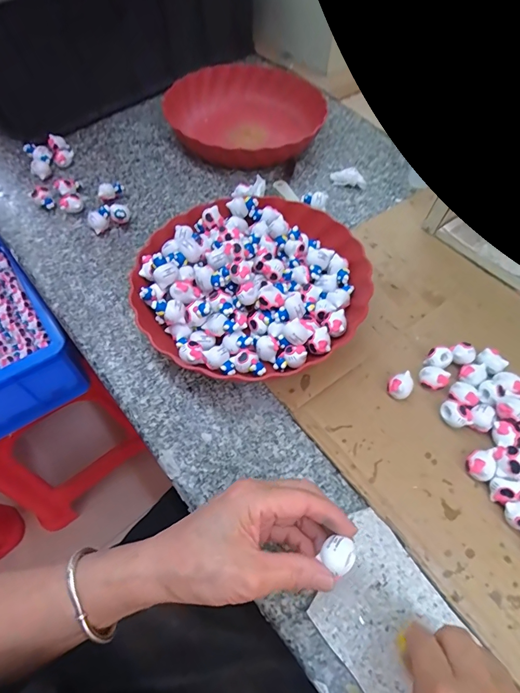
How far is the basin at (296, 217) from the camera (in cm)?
40.9
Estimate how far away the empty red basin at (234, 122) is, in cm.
58.1
